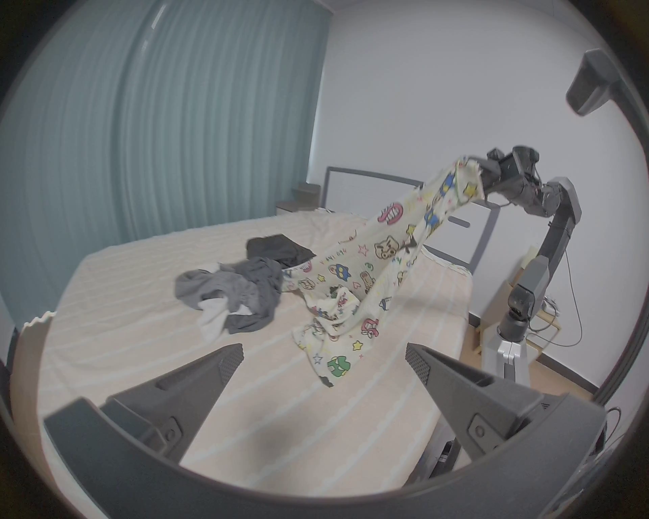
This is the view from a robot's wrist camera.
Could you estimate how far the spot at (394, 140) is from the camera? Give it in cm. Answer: Approx. 114.1 cm.
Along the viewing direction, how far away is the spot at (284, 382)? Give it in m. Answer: Approx. 0.316 m.
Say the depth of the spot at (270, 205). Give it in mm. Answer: Approx. 1733 mm.
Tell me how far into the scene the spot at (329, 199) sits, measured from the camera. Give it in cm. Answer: Approx. 170.2 cm.
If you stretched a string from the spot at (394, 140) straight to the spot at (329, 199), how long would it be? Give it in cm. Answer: Approx. 81.5 cm.
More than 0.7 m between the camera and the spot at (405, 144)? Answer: Yes.
